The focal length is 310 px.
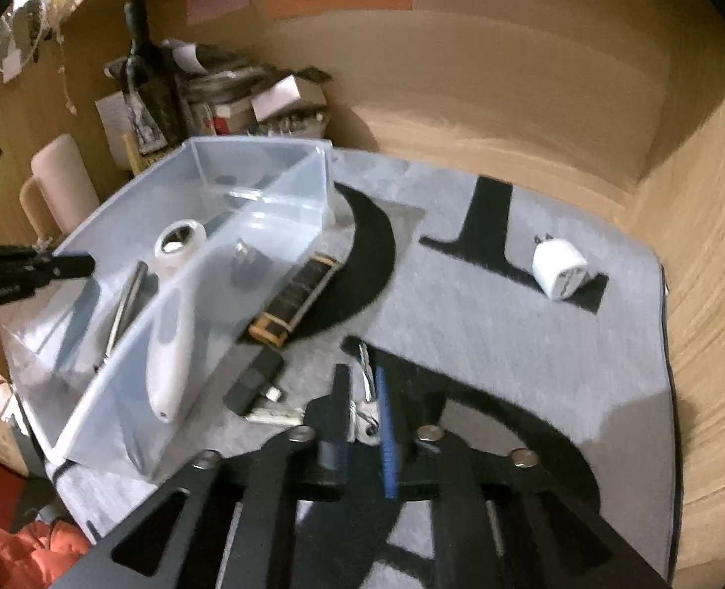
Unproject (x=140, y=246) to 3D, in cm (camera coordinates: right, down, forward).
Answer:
(-20.9, -4.7, 23.0)

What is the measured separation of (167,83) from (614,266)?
0.53m

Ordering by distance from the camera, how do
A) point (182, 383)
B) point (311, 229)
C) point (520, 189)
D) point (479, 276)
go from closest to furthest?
point (182, 383)
point (479, 276)
point (311, 229)
point (520, 189)

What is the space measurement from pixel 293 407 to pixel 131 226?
0.22 m

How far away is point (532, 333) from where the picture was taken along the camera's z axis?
0.19 m

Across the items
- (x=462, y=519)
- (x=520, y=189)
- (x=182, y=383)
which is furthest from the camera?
(x=520, y=189)

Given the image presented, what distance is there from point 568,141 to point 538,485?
381 mm

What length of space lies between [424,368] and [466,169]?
303mm

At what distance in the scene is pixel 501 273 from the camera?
0.735ft

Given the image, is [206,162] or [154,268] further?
[206,162]

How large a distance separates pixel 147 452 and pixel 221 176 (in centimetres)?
25.6

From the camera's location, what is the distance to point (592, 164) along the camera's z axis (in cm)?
27.5

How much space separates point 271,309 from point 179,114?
32.1cm

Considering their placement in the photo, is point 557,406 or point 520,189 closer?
point 557,406

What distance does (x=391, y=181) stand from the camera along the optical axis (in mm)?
310

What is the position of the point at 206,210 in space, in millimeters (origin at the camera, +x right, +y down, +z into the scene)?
(-165, -90, 286)

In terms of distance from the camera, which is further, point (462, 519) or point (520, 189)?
point (520, 189)

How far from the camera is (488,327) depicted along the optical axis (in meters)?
0.19

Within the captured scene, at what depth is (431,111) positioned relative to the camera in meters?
0.33

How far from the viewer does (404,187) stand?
302 mm

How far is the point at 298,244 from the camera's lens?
230 millimetres

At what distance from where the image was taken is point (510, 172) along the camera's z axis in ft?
1.12

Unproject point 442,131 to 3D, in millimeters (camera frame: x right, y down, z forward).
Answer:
(103, -210, 344)
